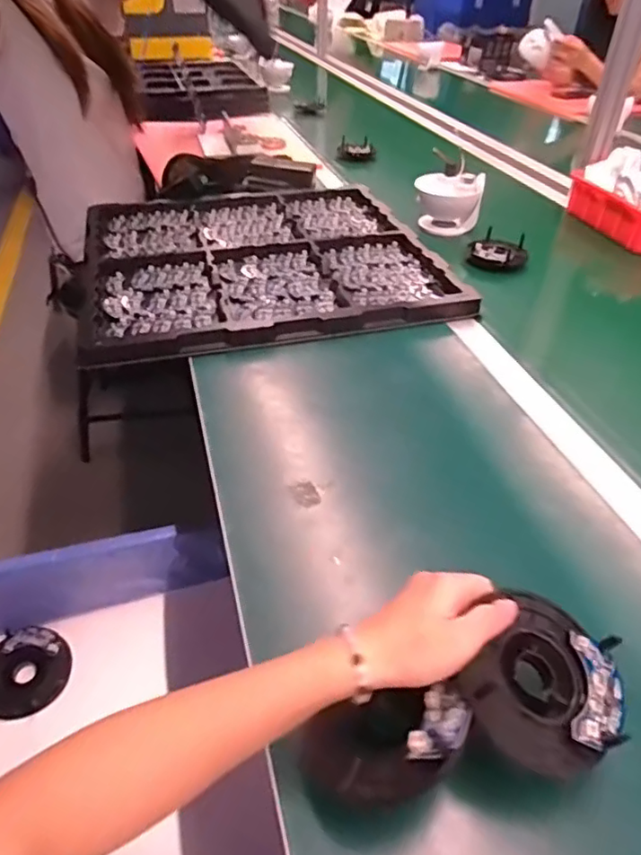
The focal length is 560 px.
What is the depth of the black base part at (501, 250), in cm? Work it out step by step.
Opposite edges: (466, 255), (528, 255)
Physical span ~ 10.2 cm
Apparent span = 528 - 466 = 62 px
Depth = focal length * physical span / apparent span = 560 * 10.2 / 62 = 92.1 cm
